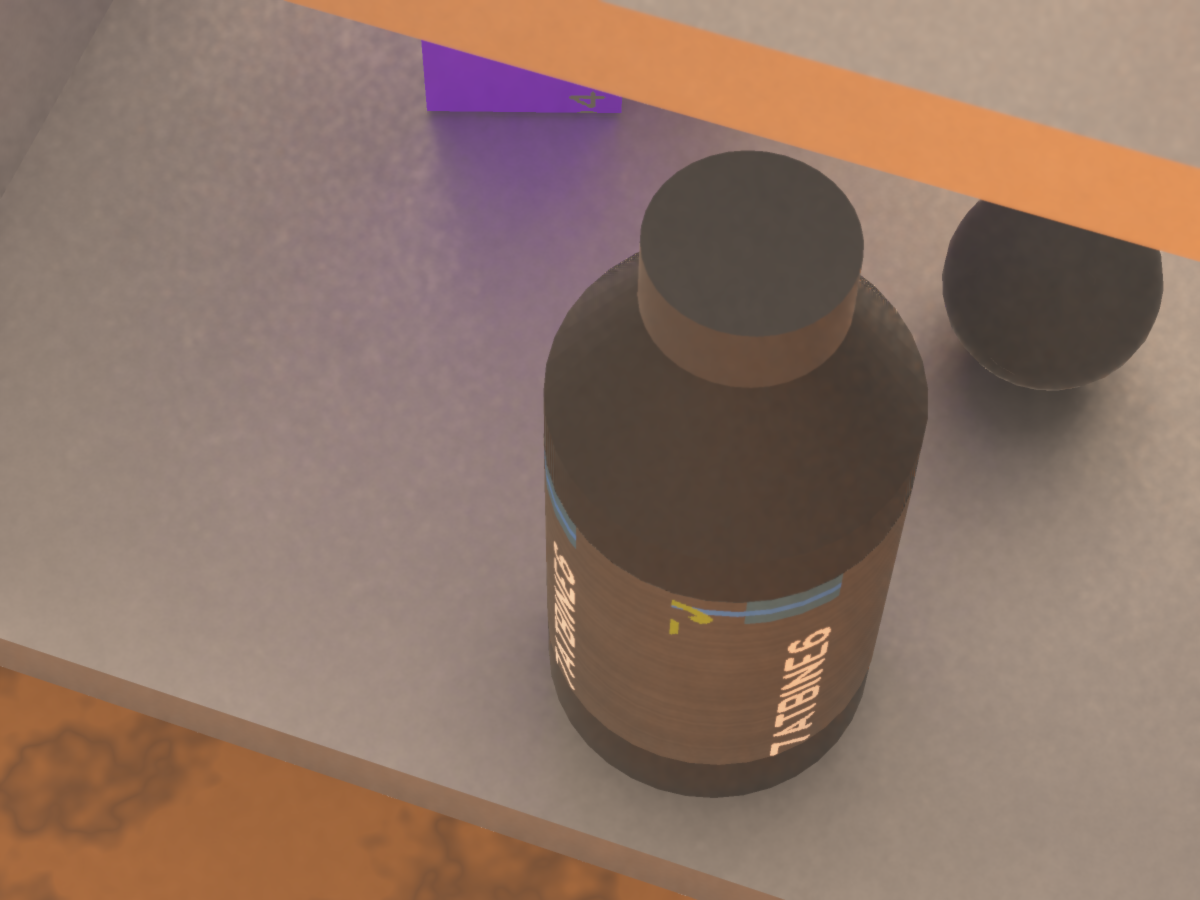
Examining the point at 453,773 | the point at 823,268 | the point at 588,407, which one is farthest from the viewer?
the point at 453,773

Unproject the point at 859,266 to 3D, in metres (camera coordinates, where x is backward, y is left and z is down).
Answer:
(-0.342, -0.034, -0.024)

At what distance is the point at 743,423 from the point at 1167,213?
0.379 ft

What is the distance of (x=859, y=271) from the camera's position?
0.34 m

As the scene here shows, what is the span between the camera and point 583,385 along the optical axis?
36.7cm

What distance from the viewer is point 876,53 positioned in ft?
0.80

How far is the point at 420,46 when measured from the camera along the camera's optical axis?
520mm

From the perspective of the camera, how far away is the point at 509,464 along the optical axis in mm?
473

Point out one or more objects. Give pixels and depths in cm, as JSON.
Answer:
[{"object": "bottle", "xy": [727, 480], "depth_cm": 35.7}]

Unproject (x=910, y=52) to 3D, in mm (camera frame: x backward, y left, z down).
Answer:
(-243, -29, -38)

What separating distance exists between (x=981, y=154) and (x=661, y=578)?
0.453 feet

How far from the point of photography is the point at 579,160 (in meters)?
0.51

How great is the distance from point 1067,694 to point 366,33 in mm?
195

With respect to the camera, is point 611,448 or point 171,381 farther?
point 171,381

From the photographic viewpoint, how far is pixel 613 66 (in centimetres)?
25.4

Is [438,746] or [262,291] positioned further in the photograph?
[262,291]

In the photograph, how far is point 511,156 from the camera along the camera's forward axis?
50.7 centimetres

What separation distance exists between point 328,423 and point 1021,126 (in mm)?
254
